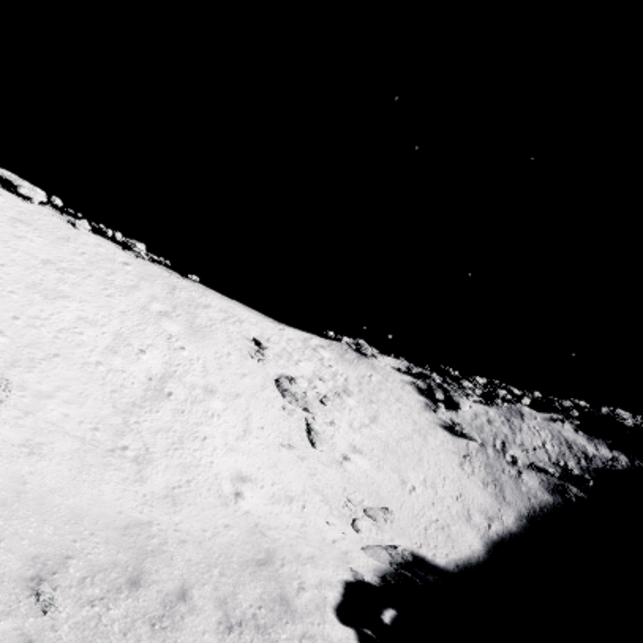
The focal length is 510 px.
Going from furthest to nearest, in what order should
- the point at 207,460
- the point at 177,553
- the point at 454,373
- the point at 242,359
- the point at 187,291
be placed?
1. the point at 454,373
2. the point at 187,291
3. the point at 242,359
4. the point at 207,460
5. the point at 177,553

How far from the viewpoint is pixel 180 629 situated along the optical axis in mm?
8810

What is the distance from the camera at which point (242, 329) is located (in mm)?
31607

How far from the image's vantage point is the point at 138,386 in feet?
62.4

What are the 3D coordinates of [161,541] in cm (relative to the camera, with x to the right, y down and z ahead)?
(-385, 531, 1132)

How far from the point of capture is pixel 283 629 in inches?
422

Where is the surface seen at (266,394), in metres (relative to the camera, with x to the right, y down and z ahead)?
(-2.93, 3.87, 25.90)

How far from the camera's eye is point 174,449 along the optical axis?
54.6 ft

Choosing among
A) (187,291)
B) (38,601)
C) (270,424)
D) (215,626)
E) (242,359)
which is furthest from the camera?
(187,291)

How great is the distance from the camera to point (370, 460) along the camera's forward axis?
25544 millimetres

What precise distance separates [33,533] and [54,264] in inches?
648

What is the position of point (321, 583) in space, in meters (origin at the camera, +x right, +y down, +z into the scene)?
(0.00, 7.52, 13.69)

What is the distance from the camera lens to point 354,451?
84.5 feet

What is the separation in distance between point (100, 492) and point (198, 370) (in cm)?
1189

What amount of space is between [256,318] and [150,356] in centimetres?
1384

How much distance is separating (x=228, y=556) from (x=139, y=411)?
23.5ft

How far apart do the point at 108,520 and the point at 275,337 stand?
23.3m

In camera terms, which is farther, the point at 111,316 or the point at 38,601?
the point at 111,316

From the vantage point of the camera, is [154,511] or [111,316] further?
[111,316]

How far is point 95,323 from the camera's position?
2063 cm

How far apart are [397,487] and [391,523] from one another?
336cm

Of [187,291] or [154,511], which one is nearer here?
[154,511]

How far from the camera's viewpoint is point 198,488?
15.3 m
